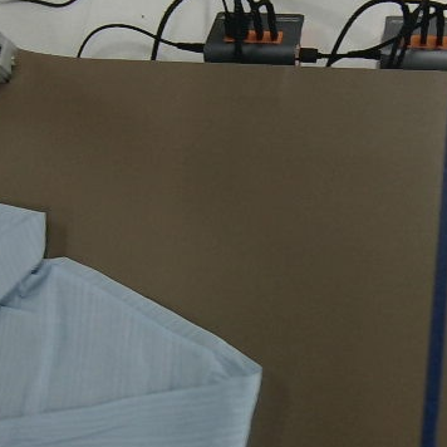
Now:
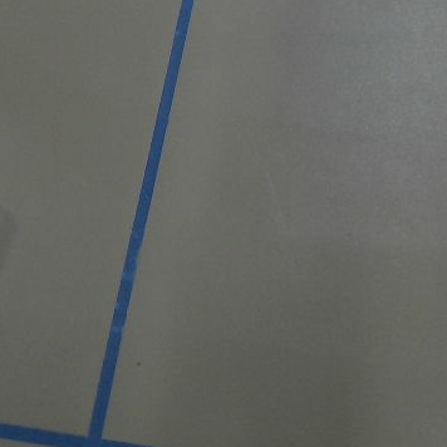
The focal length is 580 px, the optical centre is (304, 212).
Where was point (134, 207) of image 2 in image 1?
[427, 377]
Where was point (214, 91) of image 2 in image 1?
out of view
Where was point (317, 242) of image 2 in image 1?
out of view
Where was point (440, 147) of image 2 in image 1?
out of view
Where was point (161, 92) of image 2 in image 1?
[437, 241]
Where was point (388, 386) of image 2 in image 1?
out of view
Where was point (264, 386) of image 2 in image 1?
out of view
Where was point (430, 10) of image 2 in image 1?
out of view
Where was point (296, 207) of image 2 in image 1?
out of view
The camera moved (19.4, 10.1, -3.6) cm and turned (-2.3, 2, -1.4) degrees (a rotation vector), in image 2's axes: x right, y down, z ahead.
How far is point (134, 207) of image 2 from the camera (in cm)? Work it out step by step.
Same point in image 1: (427, 377)
Lens distortion: small
Corrected for the turn = (427, 377) rotated by (2.3, -2, 1.4) degrees = (401, 354)
Parallax in x = 401 - 134 = 267 px
Pixels from centre = 401 - 304 = 97 px
Depth = (focal length * move right - pixels from centre * move ahead) / parallax = (580 * 19.4 - 97 * (-3.6)) / 267 = (11252 - (-349.2)) / 267 = 11601.2 / 267 = 43.5 cm
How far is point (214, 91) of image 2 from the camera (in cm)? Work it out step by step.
Same point in image 1: out of view, so can't triangulate
Depth by eye: about 45.6 cm
